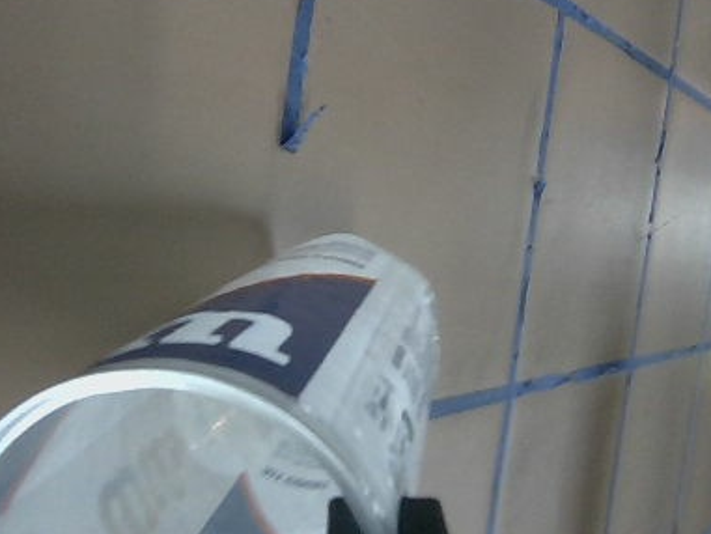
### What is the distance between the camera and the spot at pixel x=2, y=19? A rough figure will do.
23 centimeters

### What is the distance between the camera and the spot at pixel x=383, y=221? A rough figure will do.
40 centimeters

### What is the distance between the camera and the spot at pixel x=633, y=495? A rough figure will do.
80 centimeters

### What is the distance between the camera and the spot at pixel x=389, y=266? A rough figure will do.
28 centimeters

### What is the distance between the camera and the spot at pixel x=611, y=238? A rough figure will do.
66 centimeters

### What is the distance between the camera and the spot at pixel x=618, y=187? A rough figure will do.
65 centimeters

